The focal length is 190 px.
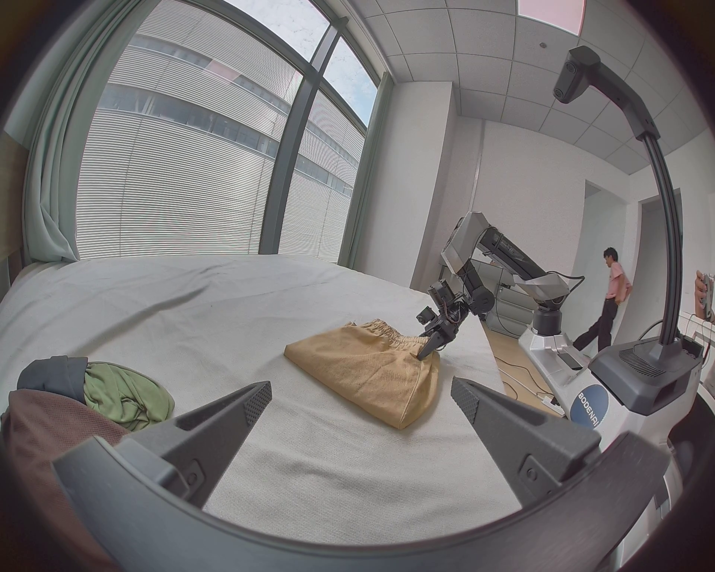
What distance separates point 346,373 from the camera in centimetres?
29.8

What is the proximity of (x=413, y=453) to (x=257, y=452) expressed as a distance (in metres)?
0.20

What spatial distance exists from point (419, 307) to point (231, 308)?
0.75 metres

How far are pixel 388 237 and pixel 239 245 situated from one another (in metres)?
1.56

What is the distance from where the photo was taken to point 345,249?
218.4 cm

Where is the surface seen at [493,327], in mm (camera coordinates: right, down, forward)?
(1797, 549, 2187)

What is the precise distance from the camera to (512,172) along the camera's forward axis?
2.02 m

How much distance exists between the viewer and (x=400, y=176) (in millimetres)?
2016

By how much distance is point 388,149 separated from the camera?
199.9 cm

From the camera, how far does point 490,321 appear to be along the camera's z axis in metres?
2.22

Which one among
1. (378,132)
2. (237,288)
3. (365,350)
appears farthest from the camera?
(378,132)

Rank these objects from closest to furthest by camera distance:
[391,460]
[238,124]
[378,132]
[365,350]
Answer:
[391,460], [365,350], [238,124], [378,132]

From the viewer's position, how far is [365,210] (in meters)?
2.20

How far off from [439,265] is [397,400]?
2.67 meters

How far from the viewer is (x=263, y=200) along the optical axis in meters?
1.33

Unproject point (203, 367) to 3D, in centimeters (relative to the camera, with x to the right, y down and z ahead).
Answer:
(-25.2, 13.3, 25.0)

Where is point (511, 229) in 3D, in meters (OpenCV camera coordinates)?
(2.147, -0.783, 2.183)

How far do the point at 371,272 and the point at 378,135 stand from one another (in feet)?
5.57

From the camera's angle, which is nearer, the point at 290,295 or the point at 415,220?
the point at 290,295

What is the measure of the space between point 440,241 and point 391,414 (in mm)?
2736

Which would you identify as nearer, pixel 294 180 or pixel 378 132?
pixel 294 180

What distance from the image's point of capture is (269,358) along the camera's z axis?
0.33 meters

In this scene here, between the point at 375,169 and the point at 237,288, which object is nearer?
the point at 237,288
